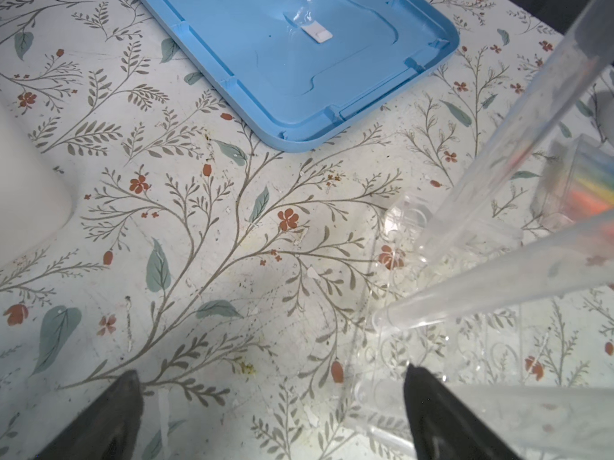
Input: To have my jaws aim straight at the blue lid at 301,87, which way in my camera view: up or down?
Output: up
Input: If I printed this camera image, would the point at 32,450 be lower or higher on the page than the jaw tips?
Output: lower
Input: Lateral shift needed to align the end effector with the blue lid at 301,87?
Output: right by 0.028 m
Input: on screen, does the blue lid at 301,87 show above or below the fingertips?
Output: above
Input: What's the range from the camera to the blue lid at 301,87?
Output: 0.263 m
